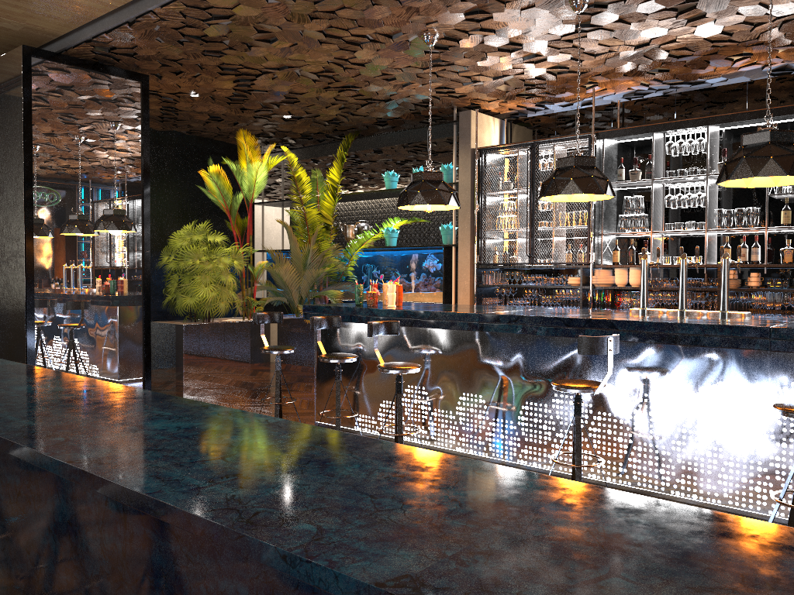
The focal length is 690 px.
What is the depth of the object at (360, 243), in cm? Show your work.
Opposite edges: (345, 246), (374, 243)
Physical size ≈ 43.7 cm
Size in pixels = √((374 − 345)² + (246 − 243)²) = 29 px
Depth = focal length × physical size / size in pixels = 690 × 43.7 / 29 = 1039.8 cm
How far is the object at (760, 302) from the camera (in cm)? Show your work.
Opposite edges: (761, 291), (760, 314)
Physical size ≈ 22.5 cm
Size in pixels = √((761 − 760)² + (314 − 291)²) = 23 px
Depth = focal length × physical size / size in pixels = 690 × 22.5 / 23 = 675.0 cm
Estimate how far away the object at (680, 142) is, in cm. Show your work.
Opposite edges: (681, 130), (679, 153)
Physical size ≈ 24.3 cm
Size in pixels = √((681 − 679)² + (153 − 130)²) = 23 px
Depth = focal length × physical size / size in pixels = 690 × 24.3 / 23 = 729.0 cm
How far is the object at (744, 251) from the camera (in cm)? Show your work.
Opposite edges: (744, 235), (744, 263)
Physical size ≈ 28.8 cm
Size in pixels = 263 − 235 = 28 px
Depth = focal length × physical size / size in pixels = 690 × 28.8 / 28 = 709.7 cm
